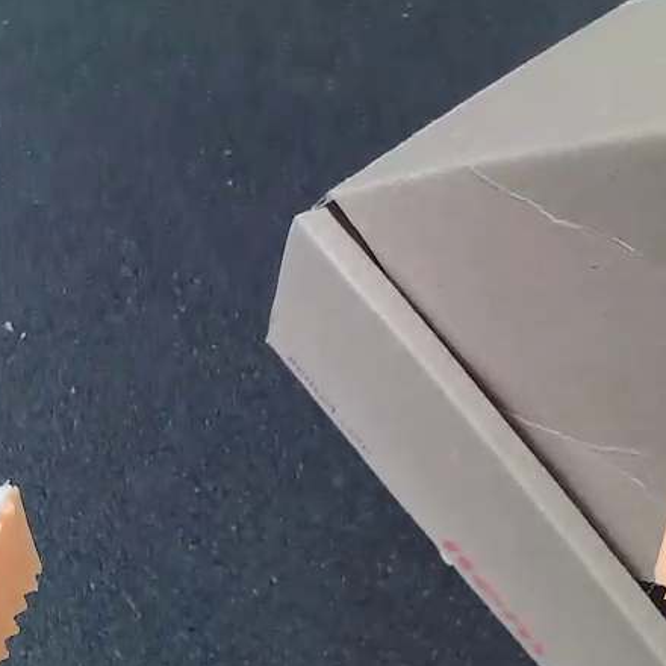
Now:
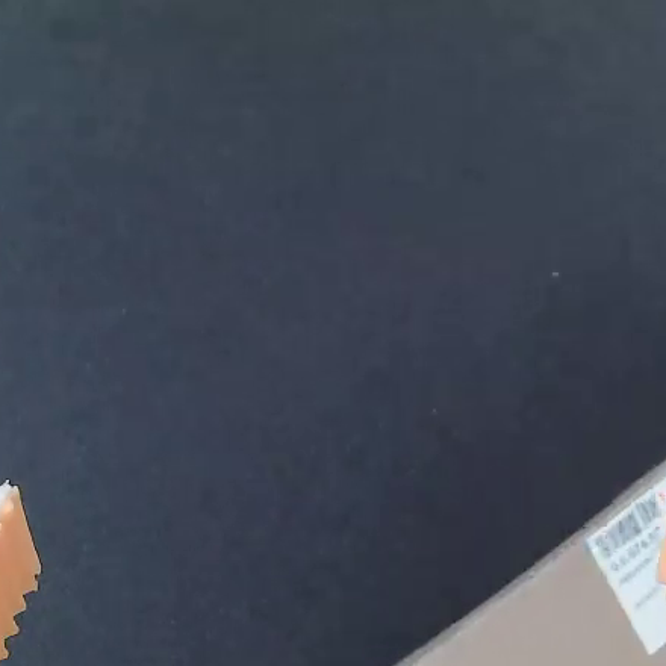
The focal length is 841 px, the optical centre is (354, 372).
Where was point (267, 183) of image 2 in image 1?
out of view
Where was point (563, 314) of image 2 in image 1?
out of view
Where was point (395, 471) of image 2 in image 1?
[382, 41]
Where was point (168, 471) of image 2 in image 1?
[110, 55]
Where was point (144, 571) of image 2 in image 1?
[78, 165]
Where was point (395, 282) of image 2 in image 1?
out of view
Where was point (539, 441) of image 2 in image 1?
[544, 23]
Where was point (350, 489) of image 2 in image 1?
[329, 59]
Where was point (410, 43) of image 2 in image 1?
out of view
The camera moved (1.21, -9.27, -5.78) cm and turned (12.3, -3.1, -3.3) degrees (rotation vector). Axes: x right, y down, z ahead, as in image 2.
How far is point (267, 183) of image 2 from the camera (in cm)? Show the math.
Match in image 1: out of view, so can't triangulate
Estimated depth ≈ 38.5 cm
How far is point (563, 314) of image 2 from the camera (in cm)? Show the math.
Match in image 1: out of view, so can't triangulate
Estimated depth ≈ 38.1 cm
